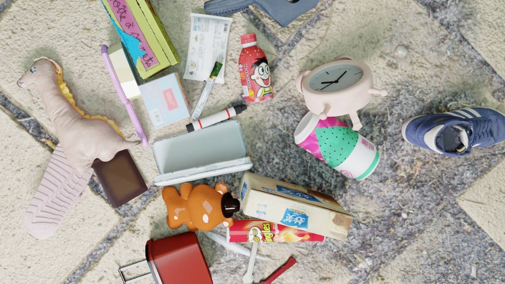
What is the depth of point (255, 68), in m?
0.863
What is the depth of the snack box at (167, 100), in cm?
89.3
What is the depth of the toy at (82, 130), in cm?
91.1
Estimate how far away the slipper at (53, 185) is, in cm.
94.8
